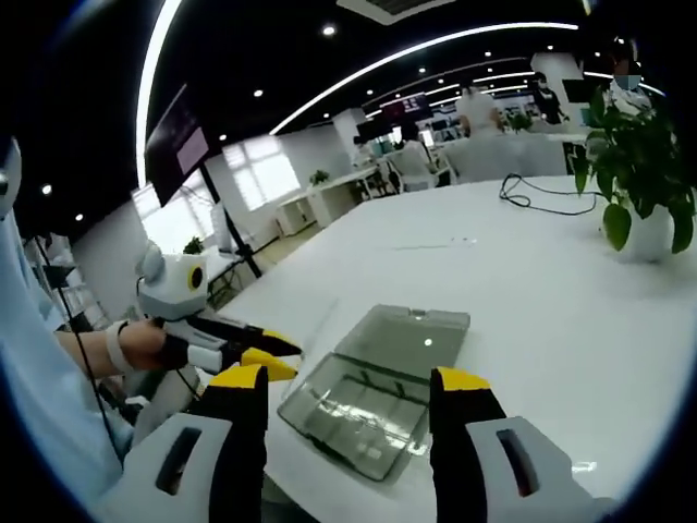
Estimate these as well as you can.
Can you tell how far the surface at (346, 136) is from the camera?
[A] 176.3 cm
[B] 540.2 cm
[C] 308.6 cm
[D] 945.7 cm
B
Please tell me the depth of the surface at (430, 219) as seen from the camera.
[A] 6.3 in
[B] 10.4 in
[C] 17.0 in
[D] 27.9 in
D
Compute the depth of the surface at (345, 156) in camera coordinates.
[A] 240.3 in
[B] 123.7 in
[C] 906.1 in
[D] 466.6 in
A
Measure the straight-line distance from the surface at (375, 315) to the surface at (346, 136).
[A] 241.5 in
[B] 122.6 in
A
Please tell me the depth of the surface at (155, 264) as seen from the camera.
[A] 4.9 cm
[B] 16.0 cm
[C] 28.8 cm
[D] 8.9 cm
B
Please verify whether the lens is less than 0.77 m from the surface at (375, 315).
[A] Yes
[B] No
A
